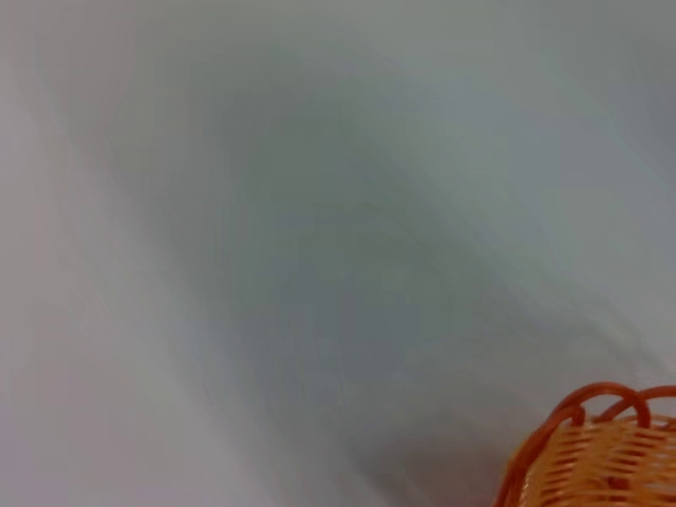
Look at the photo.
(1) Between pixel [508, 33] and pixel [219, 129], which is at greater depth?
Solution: Pixel [508, 33]
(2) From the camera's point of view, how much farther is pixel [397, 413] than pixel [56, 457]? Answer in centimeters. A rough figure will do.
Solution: ~3 cm
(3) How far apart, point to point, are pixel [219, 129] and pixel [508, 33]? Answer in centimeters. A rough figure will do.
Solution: ~16 cm
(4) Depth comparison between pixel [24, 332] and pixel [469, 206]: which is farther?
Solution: Pixel [469, 206]
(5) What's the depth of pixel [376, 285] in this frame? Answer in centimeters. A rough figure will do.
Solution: ~24 cm
